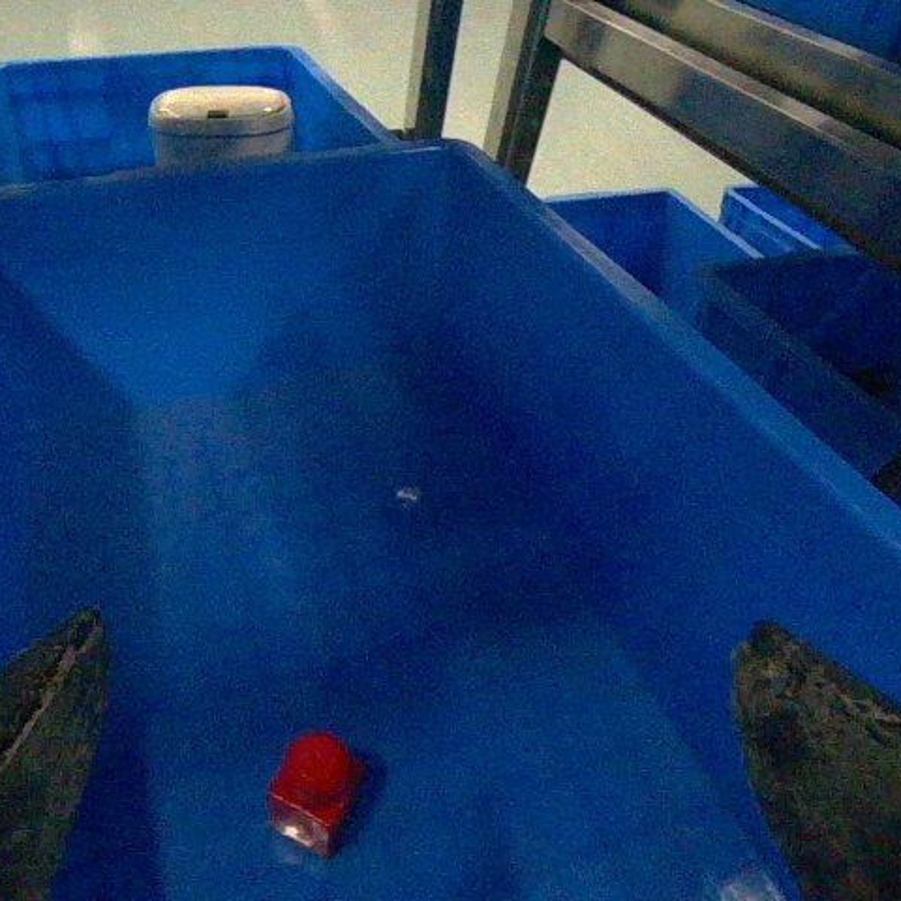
I need the width of the red block.

Approximately 3.5 cm

What distance is the red block from the camera at?

Approximately 29.9 cm

